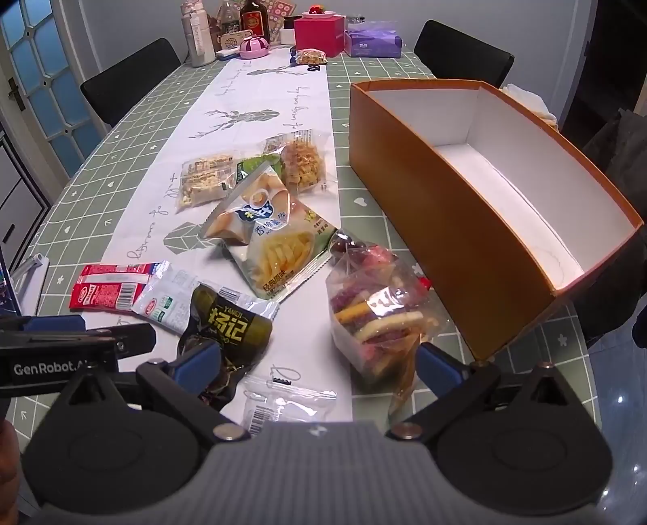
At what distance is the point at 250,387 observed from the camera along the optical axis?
8.92 inches

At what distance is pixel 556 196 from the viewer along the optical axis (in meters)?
0.283

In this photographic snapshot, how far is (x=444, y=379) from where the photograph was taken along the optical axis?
102mm

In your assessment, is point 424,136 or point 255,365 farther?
point 424,136

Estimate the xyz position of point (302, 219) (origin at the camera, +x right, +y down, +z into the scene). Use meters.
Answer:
(-0.015, -0.049, 0.279)

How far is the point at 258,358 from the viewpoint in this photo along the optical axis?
237mm

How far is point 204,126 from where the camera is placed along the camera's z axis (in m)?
0.478

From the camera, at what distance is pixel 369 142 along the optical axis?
30.3 cm

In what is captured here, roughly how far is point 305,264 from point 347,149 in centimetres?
21.3

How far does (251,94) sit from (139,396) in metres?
0.634

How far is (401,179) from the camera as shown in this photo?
0.880ft

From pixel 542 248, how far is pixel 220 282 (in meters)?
0.366

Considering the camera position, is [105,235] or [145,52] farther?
[145,52]

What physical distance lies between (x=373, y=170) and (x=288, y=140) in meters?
0.120

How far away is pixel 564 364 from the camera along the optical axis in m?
0.213

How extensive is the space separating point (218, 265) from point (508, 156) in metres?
0.401

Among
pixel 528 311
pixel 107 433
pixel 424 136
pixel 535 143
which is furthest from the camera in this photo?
pixel 424 136

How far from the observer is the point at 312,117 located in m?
0.466

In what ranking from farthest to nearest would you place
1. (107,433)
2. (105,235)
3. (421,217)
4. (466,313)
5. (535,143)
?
(105,235) → (535,143) → (421,217) → (466,313) → (107,433)

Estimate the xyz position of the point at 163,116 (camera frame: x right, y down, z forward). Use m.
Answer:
(-0.337, -0.337, 0.532)

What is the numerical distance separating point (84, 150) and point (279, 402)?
1908 mm

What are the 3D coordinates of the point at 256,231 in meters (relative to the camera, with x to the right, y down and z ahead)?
(-0.056, -0.037, 0.268)
